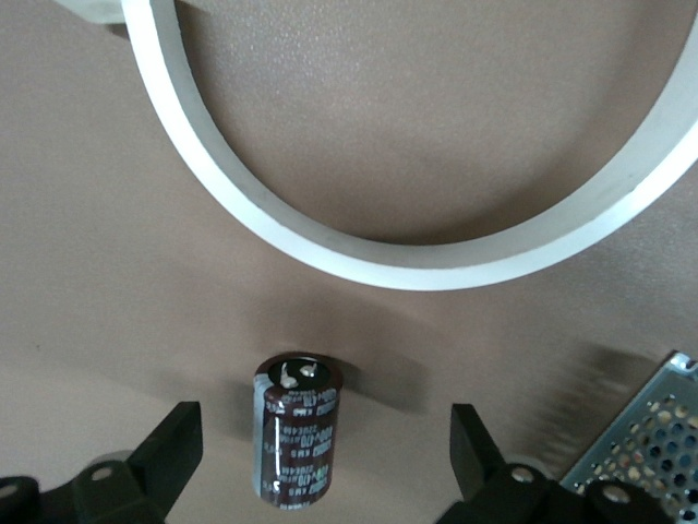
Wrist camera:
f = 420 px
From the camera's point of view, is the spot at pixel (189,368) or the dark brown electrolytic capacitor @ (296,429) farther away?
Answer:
The spot at pixel (189,368)
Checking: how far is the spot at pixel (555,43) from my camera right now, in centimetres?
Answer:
12.3 cm
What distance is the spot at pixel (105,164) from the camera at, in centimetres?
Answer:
14.1 cm
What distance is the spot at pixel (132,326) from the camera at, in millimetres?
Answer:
159 mm
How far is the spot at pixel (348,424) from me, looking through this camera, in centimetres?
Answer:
16.8 cm
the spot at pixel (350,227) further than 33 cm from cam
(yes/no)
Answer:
No
